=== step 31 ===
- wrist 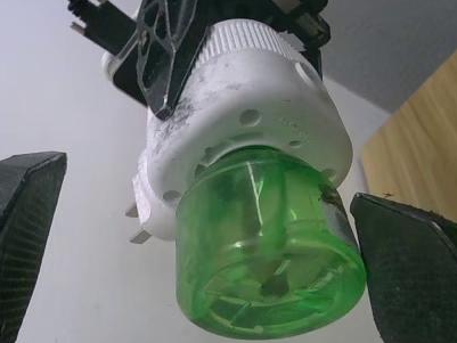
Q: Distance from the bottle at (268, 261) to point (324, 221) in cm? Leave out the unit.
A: 1.5
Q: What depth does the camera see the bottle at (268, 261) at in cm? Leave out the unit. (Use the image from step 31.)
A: 9.6
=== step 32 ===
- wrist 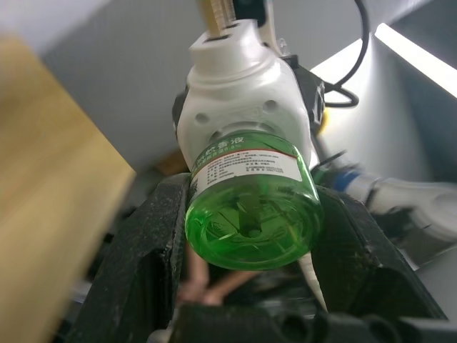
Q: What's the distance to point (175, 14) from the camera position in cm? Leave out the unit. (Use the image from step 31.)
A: 13.1
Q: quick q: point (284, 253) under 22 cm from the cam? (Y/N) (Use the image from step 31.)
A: Y
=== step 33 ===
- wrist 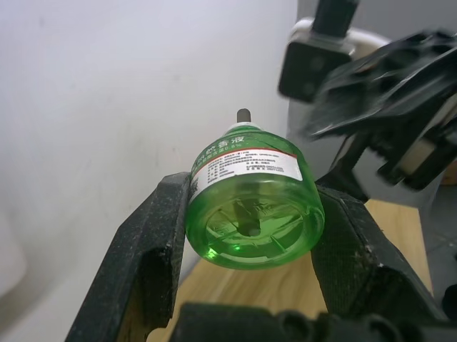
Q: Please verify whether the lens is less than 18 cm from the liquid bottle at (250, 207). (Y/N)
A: Y
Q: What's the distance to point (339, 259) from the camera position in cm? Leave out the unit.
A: 7.2
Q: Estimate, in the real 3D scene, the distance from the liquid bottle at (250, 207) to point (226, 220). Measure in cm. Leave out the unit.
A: 0.8
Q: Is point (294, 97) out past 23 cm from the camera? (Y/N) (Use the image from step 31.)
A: N
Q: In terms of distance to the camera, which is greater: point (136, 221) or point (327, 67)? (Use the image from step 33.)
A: point (327, 67)
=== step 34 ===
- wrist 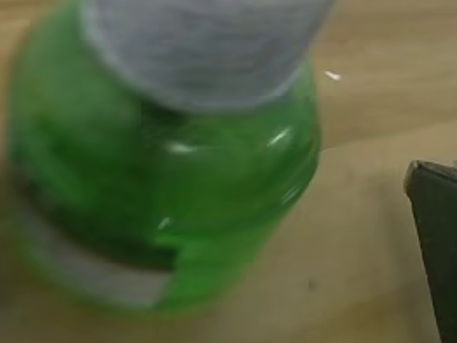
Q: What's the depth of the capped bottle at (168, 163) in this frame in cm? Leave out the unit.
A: 7.6
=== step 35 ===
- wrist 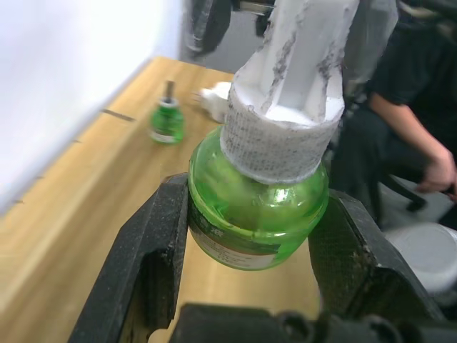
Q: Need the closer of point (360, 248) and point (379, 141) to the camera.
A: point (360, 248)
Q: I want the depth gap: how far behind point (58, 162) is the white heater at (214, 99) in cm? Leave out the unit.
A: 8.8
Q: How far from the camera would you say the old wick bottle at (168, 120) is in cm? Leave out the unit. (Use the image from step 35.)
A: 34.6
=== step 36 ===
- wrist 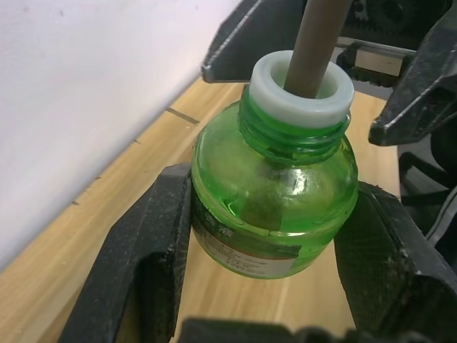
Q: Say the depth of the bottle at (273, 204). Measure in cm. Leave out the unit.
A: 7.3
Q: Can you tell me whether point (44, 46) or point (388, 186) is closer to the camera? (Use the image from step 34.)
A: point (44, 46)
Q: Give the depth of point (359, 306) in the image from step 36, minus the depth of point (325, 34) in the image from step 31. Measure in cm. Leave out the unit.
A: -10.6
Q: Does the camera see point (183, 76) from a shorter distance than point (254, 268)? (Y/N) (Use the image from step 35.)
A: N
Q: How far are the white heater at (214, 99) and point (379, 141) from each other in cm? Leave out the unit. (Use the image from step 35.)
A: 68.7
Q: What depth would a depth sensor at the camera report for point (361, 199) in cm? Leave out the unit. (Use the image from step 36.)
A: 8.1
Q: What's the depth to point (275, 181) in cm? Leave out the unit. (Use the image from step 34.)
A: 8.3
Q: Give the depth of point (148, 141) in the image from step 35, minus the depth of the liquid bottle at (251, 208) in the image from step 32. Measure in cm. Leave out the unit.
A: 29.6
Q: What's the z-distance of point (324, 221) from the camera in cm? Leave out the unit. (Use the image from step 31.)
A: 10.0
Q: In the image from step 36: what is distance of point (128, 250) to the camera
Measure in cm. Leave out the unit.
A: 6.3
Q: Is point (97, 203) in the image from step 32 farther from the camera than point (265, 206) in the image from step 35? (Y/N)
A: Y
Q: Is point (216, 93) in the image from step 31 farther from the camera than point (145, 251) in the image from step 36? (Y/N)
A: Y
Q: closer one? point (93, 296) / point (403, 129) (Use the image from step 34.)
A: point (93, 296)
